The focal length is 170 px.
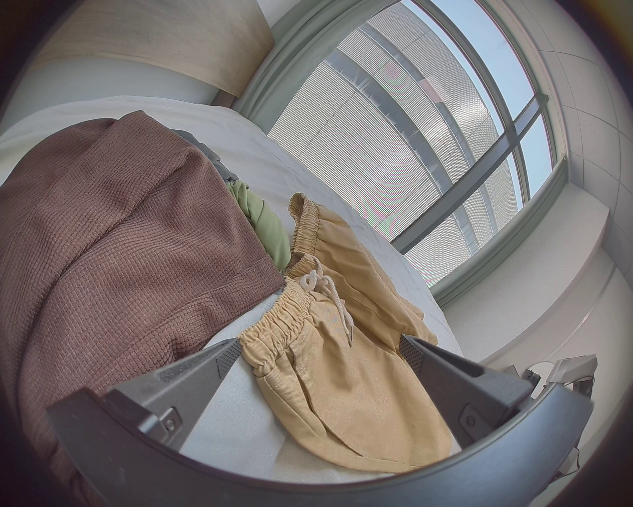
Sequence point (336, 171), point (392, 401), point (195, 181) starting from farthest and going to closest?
point (336, 171), point (392, 401), point (195, 181)

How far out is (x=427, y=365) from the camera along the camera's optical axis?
62 mm

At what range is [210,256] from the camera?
11.4cm

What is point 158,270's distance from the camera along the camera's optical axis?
79 mm

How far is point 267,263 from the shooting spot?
16.0 centimetres

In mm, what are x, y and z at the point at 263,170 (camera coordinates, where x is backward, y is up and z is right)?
(-406, 215, -136)

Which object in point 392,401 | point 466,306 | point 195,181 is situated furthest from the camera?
point 466,306

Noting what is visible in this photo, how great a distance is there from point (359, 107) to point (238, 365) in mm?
1303

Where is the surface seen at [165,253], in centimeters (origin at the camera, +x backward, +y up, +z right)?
(-8.6, 0.1, -9.6)

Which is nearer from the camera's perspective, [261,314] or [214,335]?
[214,335]

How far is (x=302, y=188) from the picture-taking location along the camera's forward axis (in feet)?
1.756

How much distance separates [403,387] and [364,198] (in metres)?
1.225

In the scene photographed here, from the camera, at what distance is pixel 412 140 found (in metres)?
0.972

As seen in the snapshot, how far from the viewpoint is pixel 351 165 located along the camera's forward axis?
1.083 metres

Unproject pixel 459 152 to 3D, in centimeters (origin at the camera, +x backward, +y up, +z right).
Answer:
(-98.4, 82.0, 115.9)

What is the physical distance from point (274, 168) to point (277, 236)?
38.9 centimetres

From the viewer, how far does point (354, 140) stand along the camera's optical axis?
98.4 centimetres

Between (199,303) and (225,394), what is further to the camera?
(199,303)

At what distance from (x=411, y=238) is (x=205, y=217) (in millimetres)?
1516

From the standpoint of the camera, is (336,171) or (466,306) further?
(466,306)

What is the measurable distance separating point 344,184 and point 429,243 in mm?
944

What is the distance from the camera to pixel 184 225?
4.33 inches

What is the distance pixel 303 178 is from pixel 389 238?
1.070 m
